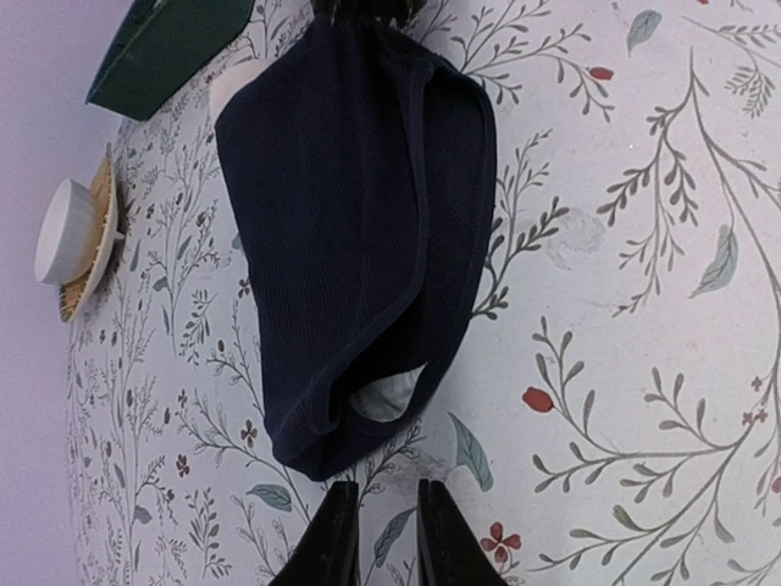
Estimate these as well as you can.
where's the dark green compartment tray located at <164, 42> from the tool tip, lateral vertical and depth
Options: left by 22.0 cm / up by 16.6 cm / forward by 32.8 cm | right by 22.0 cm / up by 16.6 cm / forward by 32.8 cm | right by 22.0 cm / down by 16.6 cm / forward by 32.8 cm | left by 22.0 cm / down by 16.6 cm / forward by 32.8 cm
left by 22.0 cm / up by 16.6 cm / forward by 32.8 cm
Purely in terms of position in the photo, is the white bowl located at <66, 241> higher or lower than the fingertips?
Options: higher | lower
higher
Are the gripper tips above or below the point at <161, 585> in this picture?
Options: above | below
above
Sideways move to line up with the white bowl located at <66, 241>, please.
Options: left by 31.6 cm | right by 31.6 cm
left by 31.6 cm
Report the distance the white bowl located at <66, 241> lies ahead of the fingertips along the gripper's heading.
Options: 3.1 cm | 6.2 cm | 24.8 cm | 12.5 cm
24.8 cm
